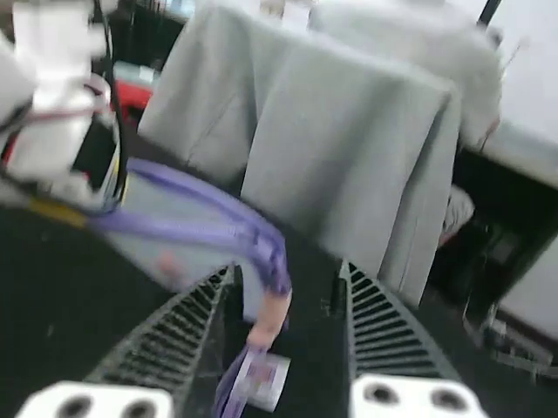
Prompt: Give me the depth of the surface at x=138, y=393. Use a full sentence.
Response: The camera is separated from the surface at x=138, y=393 by 7.3 centimetres.

Prompt: How much distance lies between the surface at x=26, y=382 and the surface at x=298, y=212, point to point? Use a full sentence.
Response: Going straight from the surface at x=26, y=382 to the surface at x=298, y=212 covers 47.7 centimetres.

Prompt: When you look at this photo, can you tell me which of the two, the surface at x=298, y=256 or the surface at x=302, y=192, is positioned farther away from the camera that took it? Use a full sentence.
Response: Between the surface at x=298, y=256 and the surface at x=302, y=192, the greater distance from the camera belongs to the surface at x=302, y=192.

Prompt: i need the depth for the surface at x=298, y=212
Use a full sentence.
Response: By my estimate, the surface at x=298, y=212 is 68.8 centimetres from the camera.

